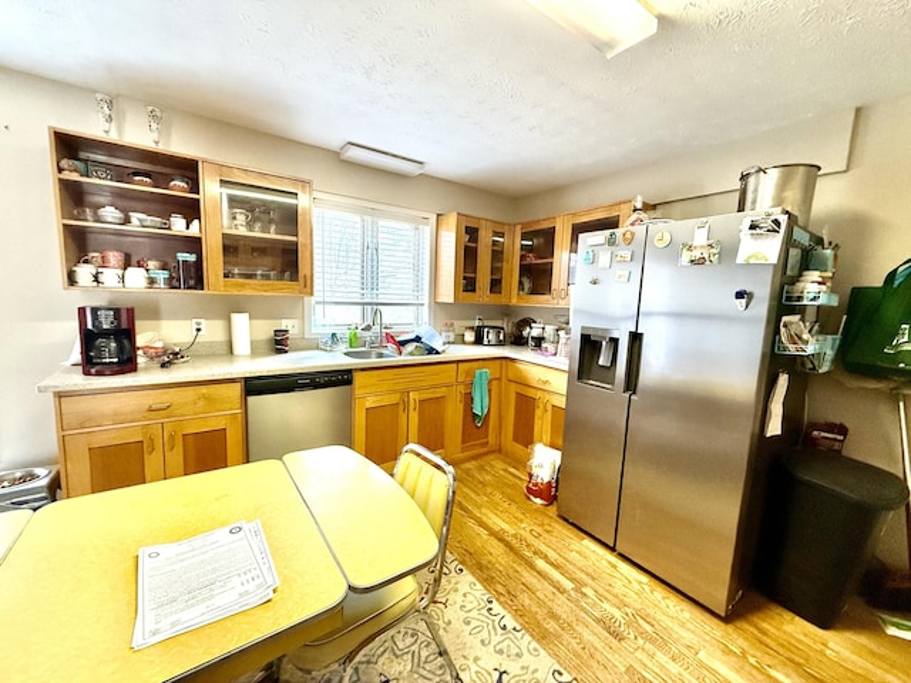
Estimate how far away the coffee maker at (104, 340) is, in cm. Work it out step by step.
Edges: (107, 306), (107, 375)
True size ~ 35.0 cm
Apparent size = 375 - 306 = 69 px
Focal length ~ 370 px
Distance from the camera = focal length * true size / apparent size = 370 * 35.0 / 69 = 187.7 cm
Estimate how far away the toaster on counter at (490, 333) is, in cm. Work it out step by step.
Edges: (474, 335), (506, 335)
True size ~ 31.4 cm
Apparent size = 506 - 474 = 32 px
Distance from the camera = focal length * true size / apparent size = 370 * 31.4 / 32 = 363.1 cm
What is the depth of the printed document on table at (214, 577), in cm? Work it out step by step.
Edges: (134, 625), (279, 579)
True size ~ 33.7 cm
Apparent size = sqrt((279 - 134)**2 + (625 - 579)**2) = 152 px
Distance from the camera = focal length * true size / apparent size = 370 * 33.7 / 152 = 82.0 cm
